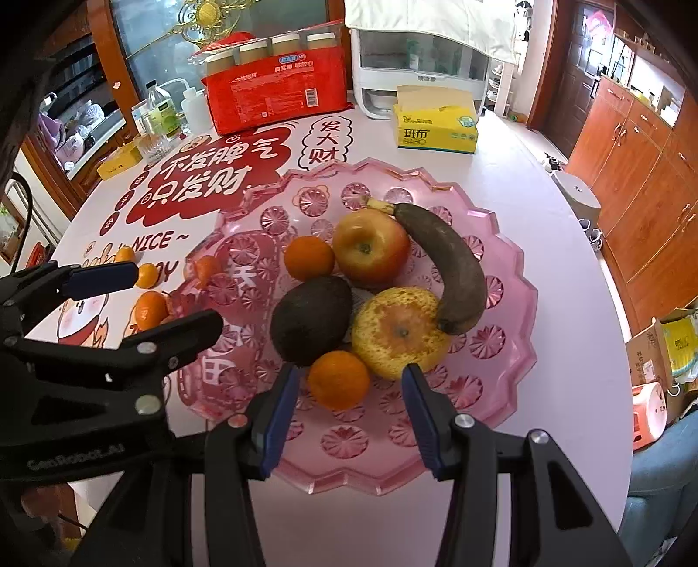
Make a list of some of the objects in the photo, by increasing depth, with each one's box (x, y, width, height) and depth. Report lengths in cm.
1. brown banana: [366, 198, 121, 137]; 14.9 cm
2. orange tangerine: [307, 351, 63, 60]; 15.8 cm
3. dark avocado: [270, 276, 82, 90]; 17.9 cm
4. red apple: [332, 209, 78, 78]; 20.2 cm
5. pink glass fruit plate: [172, 159, 365, 336]; 21.9 cm
6. orange tangerine: [136, 263, 23, 26]; 25.1 cm
7. cardboard box: [393, 86, 85, 68]; 32.7 cm
8. white plastic bottle: [181, 87, 32, 48]; 42.1 cm

